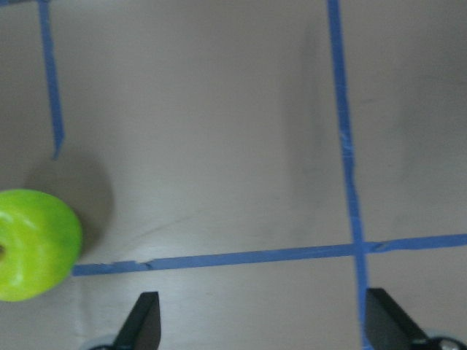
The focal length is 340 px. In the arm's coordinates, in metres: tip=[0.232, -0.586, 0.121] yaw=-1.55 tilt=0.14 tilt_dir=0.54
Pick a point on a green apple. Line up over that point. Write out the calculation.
Green apple: pixel (41, 236)
Going straight down, the gripper lands at: (260, 245)
Gap right in the image ≈ -0.155 m
Gap up in the image ≈ 0.019 m
Image right, in the arm's axes = (cos(yaw), sin(yaw)) = (cos(-1.55), sin(-1.55)) = (0.021, -1.000)
Image up, in the arm's axes = (-sin(yaw), cos(yaw)) = (1.000, 0.021)
Move = gap right × image right + gap up × image up = -0.155 × (0.021, -1.000) + 0.019 × (1.000, 0.021) = (0.016, 0.155) m
Goal = tip + move = (0.232, -0.586) + (0.016, 0.155) = (0.248, -0.431) m
Length of the move = √(0.016² + 0.155²) = 0.156 m
Already lined up (within 0.02 m)? 0.156 ≥ 0.02, so no
